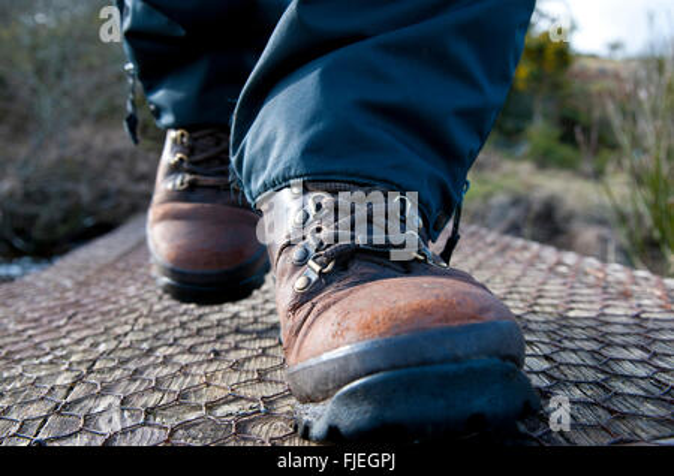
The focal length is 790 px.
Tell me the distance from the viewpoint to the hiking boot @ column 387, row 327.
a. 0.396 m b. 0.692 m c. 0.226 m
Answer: a
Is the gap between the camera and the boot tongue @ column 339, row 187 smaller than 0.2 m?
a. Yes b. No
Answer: b
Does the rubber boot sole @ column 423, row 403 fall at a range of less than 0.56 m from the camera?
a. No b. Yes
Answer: b
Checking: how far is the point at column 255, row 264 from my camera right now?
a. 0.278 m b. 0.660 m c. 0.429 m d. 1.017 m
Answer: b
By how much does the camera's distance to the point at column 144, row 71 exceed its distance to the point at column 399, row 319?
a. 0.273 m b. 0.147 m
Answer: a
